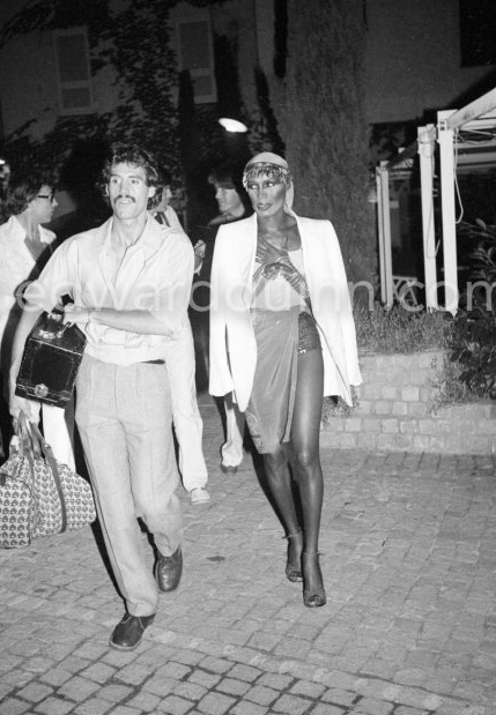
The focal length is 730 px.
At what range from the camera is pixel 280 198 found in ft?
12.2

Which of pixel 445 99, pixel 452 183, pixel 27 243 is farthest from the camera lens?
pixel 445 99

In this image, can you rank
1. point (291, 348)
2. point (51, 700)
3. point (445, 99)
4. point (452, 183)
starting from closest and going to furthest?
point (51, 700) → point (291, 348) → point (452, 183) → point (445, 99)

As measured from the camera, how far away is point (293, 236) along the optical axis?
3.74m

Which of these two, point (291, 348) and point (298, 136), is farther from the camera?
point (298, 136)

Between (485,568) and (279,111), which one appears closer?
(485,568)

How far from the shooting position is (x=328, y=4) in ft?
25.9

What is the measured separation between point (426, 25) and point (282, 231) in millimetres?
15269

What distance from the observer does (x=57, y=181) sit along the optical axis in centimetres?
1797

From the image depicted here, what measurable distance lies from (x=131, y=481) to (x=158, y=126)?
15.2 metres

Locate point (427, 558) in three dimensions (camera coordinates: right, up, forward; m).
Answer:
(0.97, -1.09, 4.05)

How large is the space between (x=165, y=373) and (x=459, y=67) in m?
15.9

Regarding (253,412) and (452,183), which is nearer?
(253,412)

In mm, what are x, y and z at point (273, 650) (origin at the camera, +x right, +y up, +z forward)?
(110, -1279, 3251)

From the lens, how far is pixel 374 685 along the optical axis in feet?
9.80

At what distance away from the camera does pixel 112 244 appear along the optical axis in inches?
129

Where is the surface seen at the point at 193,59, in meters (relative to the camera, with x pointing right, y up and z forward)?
(-1.31, 7.20, 17.43)

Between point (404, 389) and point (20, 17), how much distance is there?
16.6m

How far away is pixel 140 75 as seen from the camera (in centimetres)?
1730

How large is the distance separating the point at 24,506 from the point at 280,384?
1296 mm

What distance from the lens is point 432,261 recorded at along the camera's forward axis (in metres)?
7.95

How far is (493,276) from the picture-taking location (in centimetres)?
690

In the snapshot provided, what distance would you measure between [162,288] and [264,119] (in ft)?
47.9
